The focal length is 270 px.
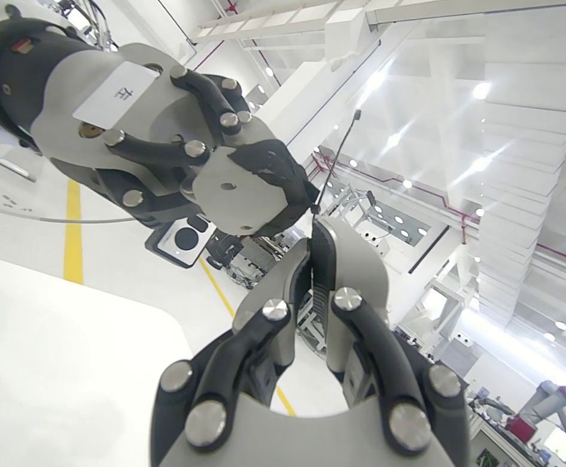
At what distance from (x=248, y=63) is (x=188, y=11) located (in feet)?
5.456

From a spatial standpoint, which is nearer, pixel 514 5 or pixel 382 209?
pixel 514 5

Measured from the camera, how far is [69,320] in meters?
0.441

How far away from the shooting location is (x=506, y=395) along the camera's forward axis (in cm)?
475.7

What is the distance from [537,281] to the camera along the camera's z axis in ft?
16.343

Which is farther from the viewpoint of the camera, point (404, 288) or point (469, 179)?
point (404, 288)

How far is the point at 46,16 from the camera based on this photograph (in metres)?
0.153

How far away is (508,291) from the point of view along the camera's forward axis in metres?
5.491

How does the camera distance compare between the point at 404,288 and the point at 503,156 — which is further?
the point at 404,288

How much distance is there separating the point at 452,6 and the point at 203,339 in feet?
12.946

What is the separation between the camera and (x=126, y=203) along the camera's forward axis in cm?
12.0

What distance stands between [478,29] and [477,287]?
5601 millimetres

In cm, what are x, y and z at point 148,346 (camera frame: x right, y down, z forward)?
(-24.0, 20.6, 51.0)

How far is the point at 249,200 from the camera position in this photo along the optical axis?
119 mm

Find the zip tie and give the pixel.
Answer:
(338, 155)

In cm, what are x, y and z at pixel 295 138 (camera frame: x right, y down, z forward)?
(25.9, -173.6, 486.4)

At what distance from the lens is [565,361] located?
4939mm

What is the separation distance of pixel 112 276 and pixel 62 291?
1652mm
